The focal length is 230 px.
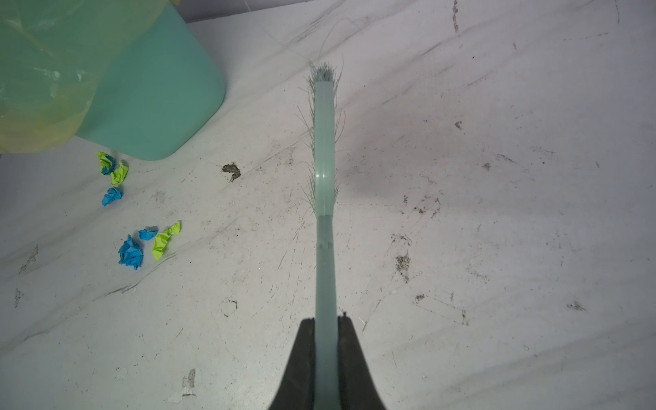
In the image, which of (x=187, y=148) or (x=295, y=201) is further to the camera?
(x=187, y=148)

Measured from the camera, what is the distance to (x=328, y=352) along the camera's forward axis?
0.075 m

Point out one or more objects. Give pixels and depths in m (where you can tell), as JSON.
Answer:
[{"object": "green bin", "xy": [152, 106], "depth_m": 0.283}, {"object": "green brush", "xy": [325, 149]}]

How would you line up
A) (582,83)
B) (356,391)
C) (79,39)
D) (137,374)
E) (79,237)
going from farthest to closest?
(79,237), (137,374), (582,83), (79,39), (356,391)

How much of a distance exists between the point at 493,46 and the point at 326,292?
1.190 ft

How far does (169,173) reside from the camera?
1.159ft

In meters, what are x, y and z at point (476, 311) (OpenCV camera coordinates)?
(0.153, 0.107, 0.231)

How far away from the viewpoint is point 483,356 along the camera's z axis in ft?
0.725

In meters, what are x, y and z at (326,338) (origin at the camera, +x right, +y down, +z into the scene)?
(0.001, 0.044, 0.078)

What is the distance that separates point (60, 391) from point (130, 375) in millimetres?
111

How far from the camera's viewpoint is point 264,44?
37.3cm

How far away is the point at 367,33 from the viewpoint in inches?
13.21

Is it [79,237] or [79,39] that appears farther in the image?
[79,237]

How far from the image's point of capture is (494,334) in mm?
223

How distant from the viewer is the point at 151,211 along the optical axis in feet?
1.130

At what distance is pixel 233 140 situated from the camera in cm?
34.2

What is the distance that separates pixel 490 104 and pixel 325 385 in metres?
0.328

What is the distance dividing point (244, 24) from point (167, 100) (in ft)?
0.658
